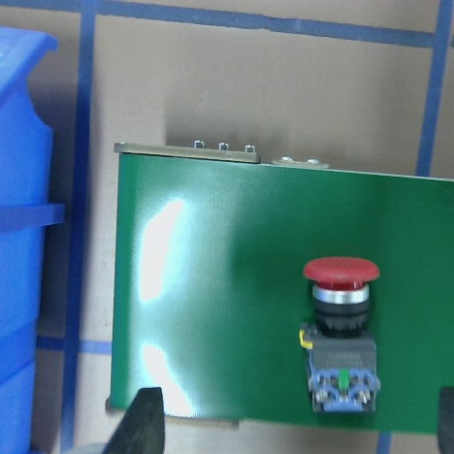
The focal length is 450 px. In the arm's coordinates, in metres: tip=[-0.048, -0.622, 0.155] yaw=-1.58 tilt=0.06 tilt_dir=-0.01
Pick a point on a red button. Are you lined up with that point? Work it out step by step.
Red button: at (343, 274)
Where the gripper would land: (293, 326)
Offset right in the image ≈ 0.027 m
Offset up in the image ≈ 0.031 m
Image right, in the arm's axes = (cos(yaw), sin(yaw)) = (cos(-1.58), sin(-1.58)) = (-0.009, -1.000)
Image up, in the arm's axes = (-sin(yaw), cos(yaw)) = (1.000, -0.009)
Move = offset right × image right + offset up × image up = 0.027 × (-0.009, -1.000) + 0.031 × (1.000, -0.009) = (0.031, -0.027) m
New position = tip + move = (-0.048, -0.622) + (0.031, -0.027) = (-0.017, -0.649) m
Distance to move = √(0.031² + (-0.027)²) = 0.041 m
Lined up (within 0.02 m)? 0.041 ≥ 0.02, so no
